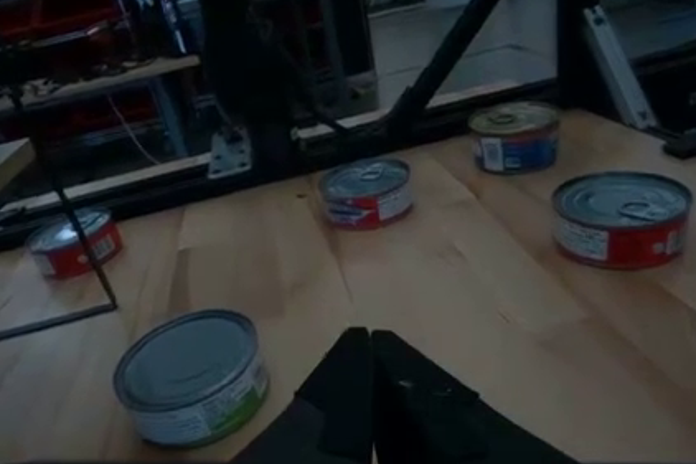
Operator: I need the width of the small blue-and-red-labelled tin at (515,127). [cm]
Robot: 7.3 cm
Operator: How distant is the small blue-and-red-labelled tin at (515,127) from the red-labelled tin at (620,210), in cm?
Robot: 16.9 cm
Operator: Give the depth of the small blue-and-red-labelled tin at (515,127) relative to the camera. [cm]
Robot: 49.1 cm
